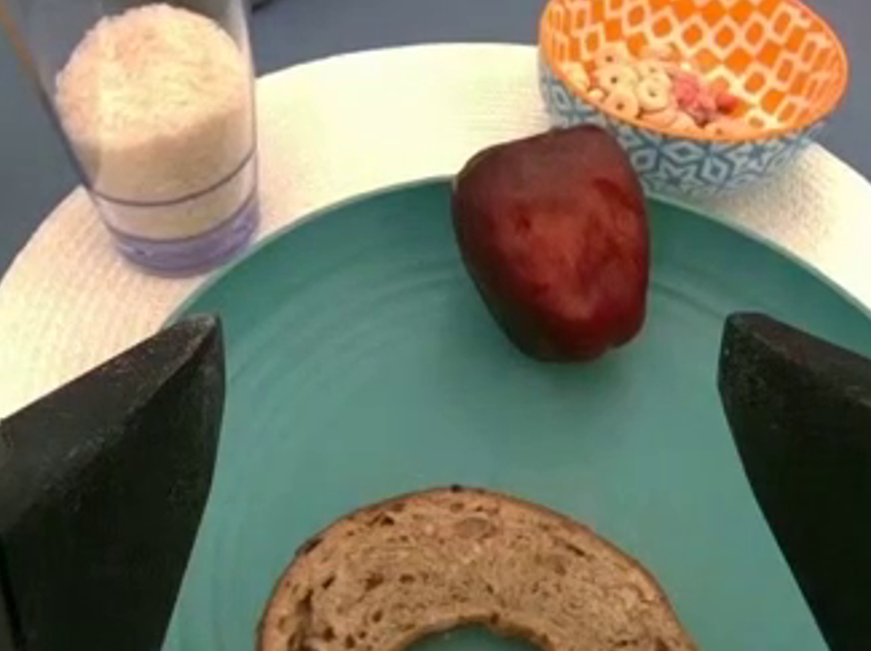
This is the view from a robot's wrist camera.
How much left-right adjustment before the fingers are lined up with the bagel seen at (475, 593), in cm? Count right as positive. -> 1.2
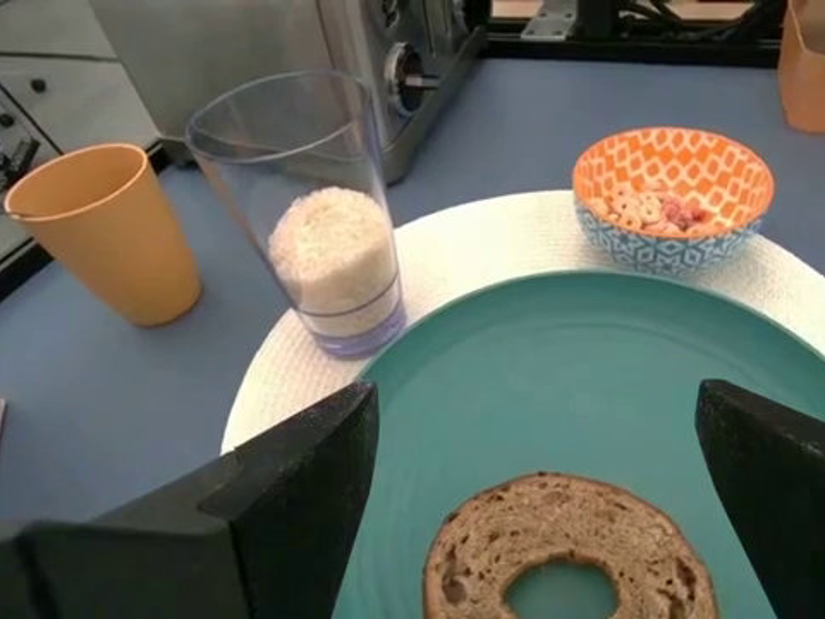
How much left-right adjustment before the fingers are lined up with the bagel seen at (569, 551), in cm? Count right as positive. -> 2.4
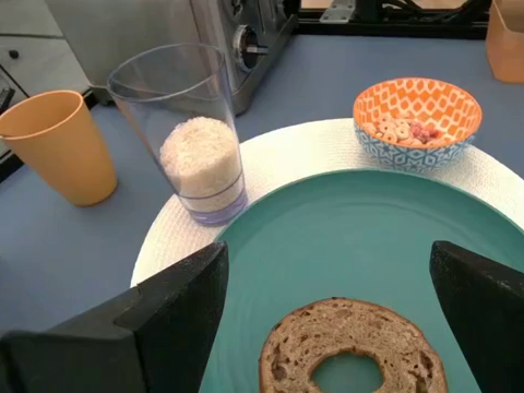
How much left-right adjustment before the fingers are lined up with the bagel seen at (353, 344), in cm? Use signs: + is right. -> 2.6
